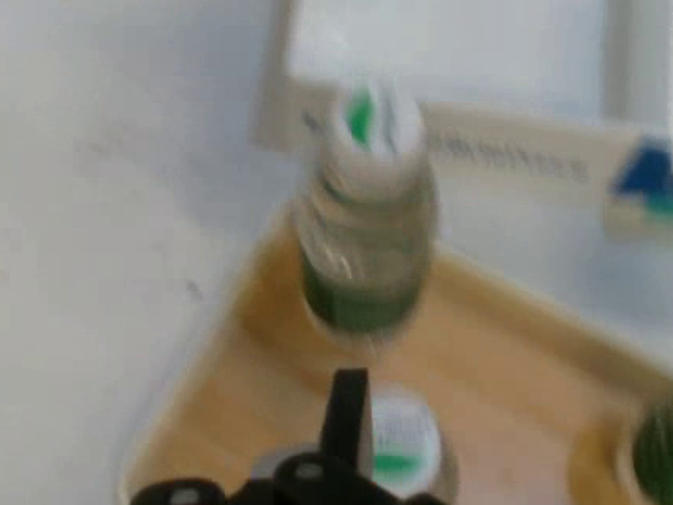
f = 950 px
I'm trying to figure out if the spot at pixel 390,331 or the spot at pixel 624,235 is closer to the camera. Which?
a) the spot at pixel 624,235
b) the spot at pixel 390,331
b) the spot at pixel 390,331
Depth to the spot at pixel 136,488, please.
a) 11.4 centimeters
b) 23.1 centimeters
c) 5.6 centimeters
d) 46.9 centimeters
d) 46.9 centimeters
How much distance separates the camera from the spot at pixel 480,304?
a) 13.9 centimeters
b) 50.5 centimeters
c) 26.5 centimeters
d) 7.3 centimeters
b) 50.5 centimeters
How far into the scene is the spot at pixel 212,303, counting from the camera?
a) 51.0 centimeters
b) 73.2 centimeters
a) 51.0 centimeters
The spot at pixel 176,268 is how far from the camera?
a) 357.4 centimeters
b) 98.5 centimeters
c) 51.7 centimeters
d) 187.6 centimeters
c) 51.7 centimeters
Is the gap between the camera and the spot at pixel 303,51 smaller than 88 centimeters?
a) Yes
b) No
a) Yes
